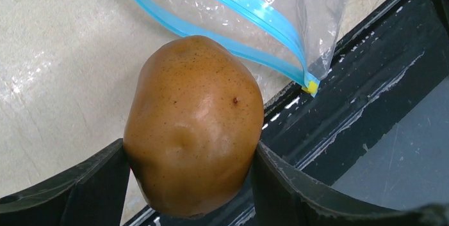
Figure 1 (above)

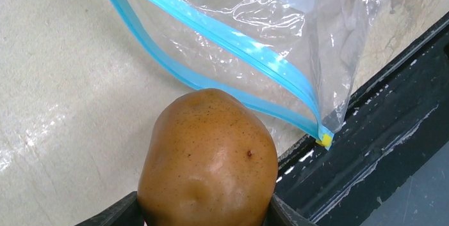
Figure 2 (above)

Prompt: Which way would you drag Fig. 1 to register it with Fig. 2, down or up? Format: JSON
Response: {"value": "down"}

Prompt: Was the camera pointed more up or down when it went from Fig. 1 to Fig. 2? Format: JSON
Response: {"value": "up"}

